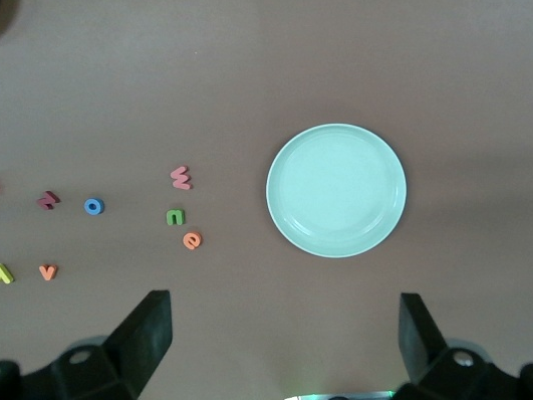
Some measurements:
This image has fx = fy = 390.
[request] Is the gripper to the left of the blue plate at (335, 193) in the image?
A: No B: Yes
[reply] B
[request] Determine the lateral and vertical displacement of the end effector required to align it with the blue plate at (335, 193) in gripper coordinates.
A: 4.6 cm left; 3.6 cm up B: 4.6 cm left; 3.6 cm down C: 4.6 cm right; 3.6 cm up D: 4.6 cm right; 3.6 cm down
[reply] D
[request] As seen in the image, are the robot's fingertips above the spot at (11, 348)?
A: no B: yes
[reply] B
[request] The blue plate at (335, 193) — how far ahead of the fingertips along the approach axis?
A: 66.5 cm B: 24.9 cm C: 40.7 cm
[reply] C
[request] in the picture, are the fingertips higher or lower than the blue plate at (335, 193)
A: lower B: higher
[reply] A
